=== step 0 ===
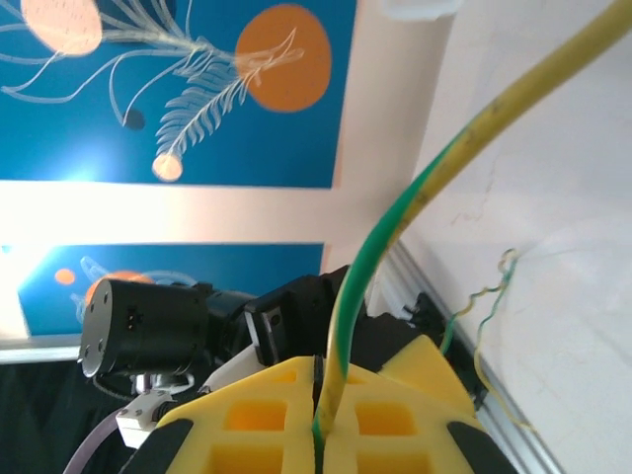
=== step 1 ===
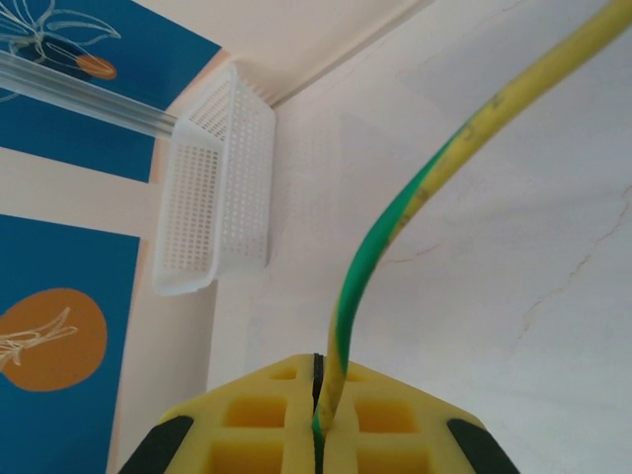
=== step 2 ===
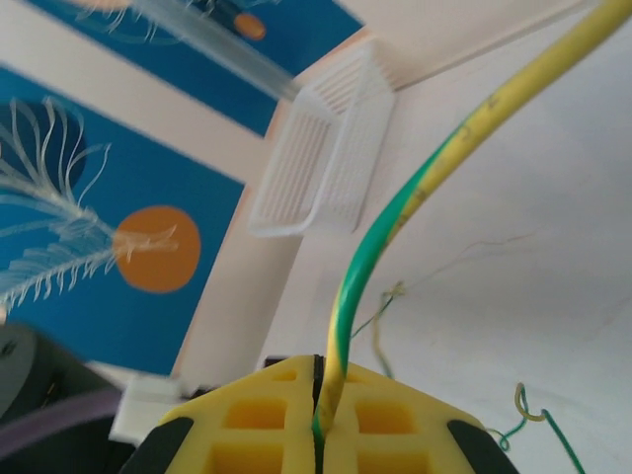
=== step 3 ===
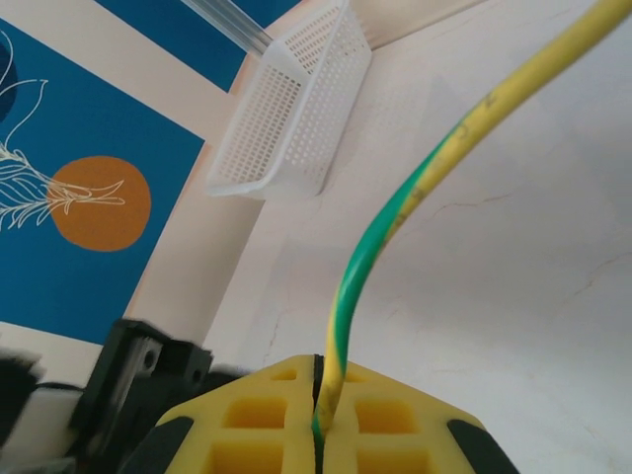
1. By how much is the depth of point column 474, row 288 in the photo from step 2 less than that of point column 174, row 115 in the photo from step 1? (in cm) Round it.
35 centimeters.
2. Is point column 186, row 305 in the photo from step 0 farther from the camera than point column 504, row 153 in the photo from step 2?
No.
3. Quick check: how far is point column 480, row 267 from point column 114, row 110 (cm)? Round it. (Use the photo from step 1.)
69 centimeters.
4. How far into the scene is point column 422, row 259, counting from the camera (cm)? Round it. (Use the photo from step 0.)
67 centimeters.
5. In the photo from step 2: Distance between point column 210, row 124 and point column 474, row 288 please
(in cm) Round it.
59 centimeters.
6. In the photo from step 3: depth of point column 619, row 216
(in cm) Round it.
28 centimeters.
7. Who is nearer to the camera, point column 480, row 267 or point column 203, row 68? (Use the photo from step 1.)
Point column 480, row 267.
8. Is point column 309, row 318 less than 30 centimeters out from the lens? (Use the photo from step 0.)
Yes.
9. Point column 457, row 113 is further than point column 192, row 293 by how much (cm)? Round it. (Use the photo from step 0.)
31 centimeters.
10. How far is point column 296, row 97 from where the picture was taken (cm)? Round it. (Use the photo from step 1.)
62 centimeters.
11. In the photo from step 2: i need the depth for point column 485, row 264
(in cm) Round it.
41 centimeters.
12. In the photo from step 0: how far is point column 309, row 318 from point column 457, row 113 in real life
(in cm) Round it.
47 centimeters.
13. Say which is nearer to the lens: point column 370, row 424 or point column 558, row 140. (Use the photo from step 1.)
Point column 370, row 424.
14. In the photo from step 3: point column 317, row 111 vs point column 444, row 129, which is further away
Point column 317, row 111.
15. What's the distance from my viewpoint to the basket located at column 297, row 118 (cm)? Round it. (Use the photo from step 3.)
52 centimeters.
